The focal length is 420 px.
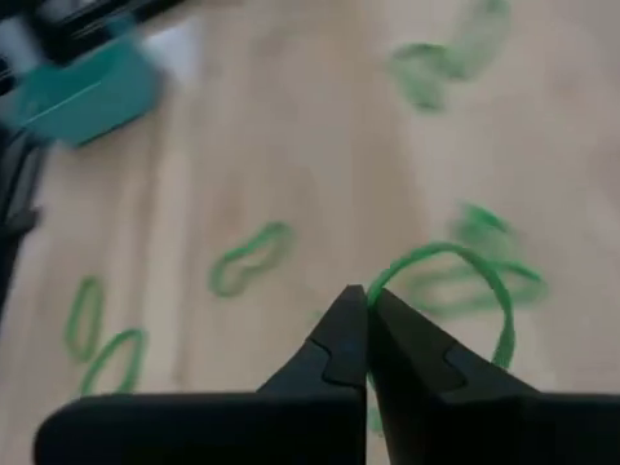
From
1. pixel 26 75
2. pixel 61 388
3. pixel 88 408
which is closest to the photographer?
pixel 88 408

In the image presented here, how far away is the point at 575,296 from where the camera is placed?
0.718 ft

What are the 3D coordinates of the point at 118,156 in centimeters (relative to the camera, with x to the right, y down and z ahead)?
(-20.5, -8.1, 45.6)

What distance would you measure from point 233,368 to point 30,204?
0.36 metres

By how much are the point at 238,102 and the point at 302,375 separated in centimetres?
38.3

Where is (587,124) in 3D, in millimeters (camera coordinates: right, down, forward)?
(176, -68, 254)

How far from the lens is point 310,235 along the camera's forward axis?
30.9 cm

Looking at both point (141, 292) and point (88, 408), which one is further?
point (141, 292)

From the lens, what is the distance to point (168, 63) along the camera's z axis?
1.616ft

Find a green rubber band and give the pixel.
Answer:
(451, 277)

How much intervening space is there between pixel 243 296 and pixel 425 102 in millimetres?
201

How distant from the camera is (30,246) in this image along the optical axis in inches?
17.91

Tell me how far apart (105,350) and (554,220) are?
347 millimetres

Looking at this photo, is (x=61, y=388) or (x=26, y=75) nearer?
(x=61, y=388)

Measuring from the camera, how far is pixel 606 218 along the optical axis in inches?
8.97

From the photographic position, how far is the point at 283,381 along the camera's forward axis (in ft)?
0.20

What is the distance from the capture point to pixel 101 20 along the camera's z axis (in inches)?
22.64

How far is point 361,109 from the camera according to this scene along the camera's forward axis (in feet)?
1.11
